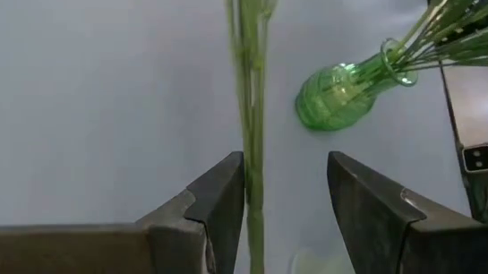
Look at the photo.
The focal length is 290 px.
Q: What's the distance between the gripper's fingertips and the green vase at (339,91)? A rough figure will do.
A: 21 cm
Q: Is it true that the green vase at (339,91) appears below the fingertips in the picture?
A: no
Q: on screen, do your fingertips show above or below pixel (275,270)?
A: above
